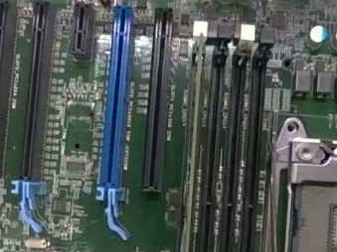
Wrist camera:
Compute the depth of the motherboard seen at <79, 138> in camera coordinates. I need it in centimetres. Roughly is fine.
20

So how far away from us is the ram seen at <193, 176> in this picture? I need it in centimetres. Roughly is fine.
19

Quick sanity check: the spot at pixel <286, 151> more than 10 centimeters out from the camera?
yes

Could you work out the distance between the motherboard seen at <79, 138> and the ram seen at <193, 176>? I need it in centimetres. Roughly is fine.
6

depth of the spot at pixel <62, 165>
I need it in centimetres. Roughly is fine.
20

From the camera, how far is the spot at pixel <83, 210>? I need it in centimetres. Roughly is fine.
19

